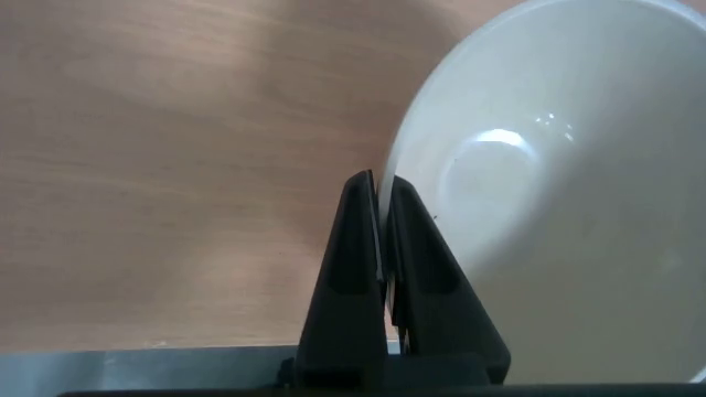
The camera depth at the point at [403, 61] is 7.0 in.
Looking through the camera, the point at [256, 34] is about 6.1 in away.
The estimated depth of the point at [522, 139] from the camera is 6.7 in.
In terms of distance to the camera, between the point at [86, 225] and the point at [511, 96] the larger belongs to the point at [511, 96].
The z-distance from the camera to the point at [534, 301] is 6.5 in.
